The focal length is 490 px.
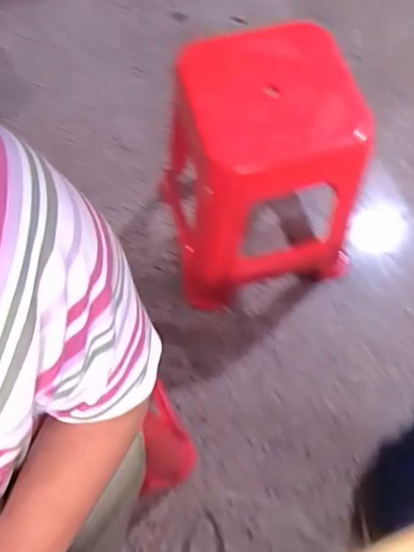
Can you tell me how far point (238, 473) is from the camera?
3.469 ft

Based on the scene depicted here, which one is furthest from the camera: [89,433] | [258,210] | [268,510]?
[258,210]

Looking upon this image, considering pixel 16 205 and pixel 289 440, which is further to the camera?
pixel 289 440

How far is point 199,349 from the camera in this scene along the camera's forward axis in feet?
3.769

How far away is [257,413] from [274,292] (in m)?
0.285

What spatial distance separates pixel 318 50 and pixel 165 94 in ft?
1.884

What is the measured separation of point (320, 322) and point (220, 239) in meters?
0.350

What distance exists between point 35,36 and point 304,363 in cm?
124.5

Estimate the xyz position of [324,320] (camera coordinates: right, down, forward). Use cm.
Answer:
(28.3, 10.7, 116.8)

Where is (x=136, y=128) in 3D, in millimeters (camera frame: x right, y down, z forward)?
(-191, -403, 1328)

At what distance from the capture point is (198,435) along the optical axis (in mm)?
1089

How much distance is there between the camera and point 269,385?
111.9 cm

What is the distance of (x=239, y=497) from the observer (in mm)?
1033

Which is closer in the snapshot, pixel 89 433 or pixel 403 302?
pixel 89 433

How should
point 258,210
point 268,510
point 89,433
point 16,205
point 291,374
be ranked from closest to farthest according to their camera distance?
point 16,205 < point 89,433 < point 268,510 < point 291,374 < point 258,210

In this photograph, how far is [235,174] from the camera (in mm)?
796

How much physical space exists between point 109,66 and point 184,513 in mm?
1198

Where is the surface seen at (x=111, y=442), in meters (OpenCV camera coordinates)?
(-0.074, 0.130, 0.385)

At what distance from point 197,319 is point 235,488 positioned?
0.378m

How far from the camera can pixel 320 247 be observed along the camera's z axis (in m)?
1.075

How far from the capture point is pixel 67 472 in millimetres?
372

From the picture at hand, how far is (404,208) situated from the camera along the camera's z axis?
1.276 meters

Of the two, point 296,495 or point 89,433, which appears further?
point 296,495
